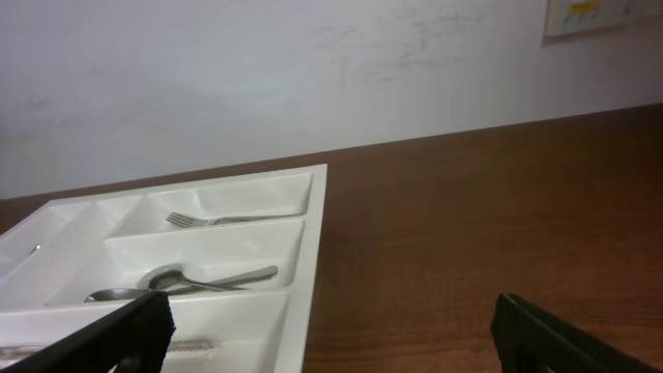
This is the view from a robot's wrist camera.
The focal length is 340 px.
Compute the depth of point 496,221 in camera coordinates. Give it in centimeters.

37.6

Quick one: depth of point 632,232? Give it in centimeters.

32.9

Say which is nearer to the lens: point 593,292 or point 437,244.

point 593,292

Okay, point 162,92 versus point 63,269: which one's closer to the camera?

point 63,269

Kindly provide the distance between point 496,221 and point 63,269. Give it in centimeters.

52.4

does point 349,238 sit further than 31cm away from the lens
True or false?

true

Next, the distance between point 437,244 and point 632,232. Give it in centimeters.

18.7

